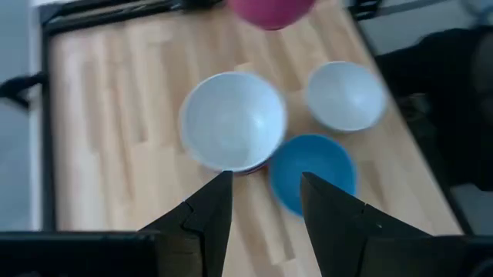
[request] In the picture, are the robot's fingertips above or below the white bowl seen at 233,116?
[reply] below
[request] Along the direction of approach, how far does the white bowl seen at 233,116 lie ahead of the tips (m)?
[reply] 0.304 m
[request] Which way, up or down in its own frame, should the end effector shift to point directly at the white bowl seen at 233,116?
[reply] down
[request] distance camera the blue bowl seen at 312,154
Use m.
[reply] 0.486 m
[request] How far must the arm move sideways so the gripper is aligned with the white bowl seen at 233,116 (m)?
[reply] left: 0.035 m
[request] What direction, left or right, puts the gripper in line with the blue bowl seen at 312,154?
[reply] right
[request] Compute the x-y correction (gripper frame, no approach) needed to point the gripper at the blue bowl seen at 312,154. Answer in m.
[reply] right: 0.113 m and down: 0.135 m
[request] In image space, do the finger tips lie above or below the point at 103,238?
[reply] above
